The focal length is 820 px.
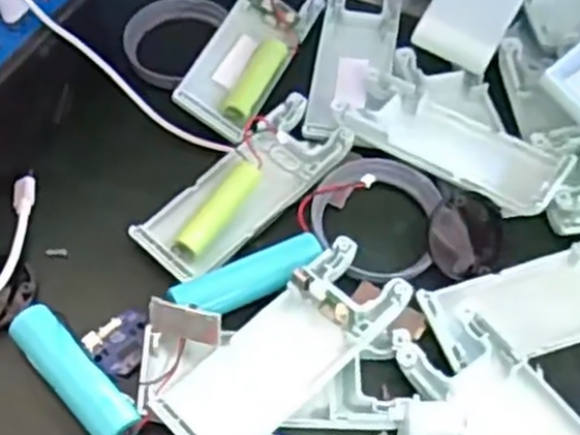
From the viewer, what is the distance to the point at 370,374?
1.077 ft

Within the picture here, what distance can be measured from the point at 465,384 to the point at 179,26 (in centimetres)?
24.6

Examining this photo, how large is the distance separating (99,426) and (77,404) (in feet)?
0.04

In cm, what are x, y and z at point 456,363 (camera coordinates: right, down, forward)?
(6.4, 5.7, 32.1)

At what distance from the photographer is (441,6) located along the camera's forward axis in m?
0.41

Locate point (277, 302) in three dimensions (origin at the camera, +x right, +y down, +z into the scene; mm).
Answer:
(-5, 34, 330)

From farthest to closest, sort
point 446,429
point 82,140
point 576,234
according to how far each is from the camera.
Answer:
point 82,140 > point 576,234 > point 446,429

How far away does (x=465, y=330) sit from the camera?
12.75 inches

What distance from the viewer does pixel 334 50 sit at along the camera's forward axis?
1.389ft

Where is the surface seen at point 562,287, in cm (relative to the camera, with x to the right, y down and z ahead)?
(11.4, 3.0, 35.0)

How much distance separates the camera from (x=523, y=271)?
0.35m

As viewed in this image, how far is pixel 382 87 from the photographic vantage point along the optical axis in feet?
1.29

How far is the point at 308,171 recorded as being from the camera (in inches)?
14.66

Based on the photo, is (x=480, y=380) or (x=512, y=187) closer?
(x=480, y=380)

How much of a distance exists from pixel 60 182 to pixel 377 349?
178 mm

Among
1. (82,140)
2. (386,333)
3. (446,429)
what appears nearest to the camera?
(446,429)

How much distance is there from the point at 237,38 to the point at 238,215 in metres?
0.10

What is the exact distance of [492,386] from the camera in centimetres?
31.7

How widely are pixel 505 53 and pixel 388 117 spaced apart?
0.229 feet

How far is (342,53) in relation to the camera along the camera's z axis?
0.42m

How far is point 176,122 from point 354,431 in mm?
165

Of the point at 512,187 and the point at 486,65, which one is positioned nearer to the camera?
the point at 512,187

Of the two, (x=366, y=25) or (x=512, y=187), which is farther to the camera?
(x=366, y=25)
